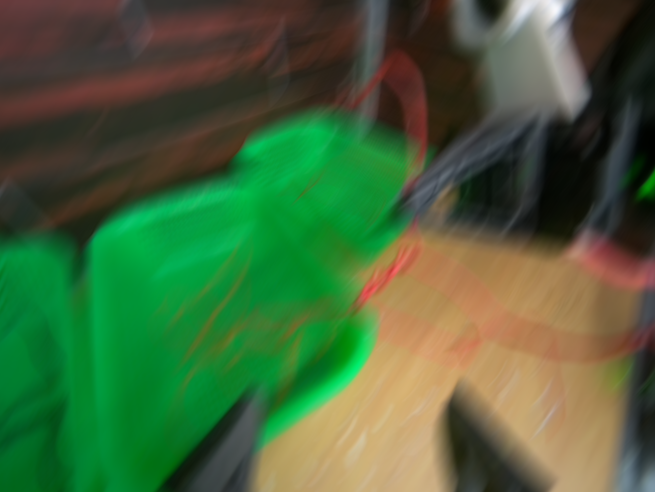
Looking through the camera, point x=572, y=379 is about 0.35 m away.
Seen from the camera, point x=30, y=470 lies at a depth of 0.31 m.
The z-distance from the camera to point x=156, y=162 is 0.50 m.
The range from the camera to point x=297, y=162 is 0.68 m.
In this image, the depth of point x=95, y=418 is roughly 0.26 m.
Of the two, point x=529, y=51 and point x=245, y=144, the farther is point x=245, y=144.
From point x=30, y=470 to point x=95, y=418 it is 0.14 m.
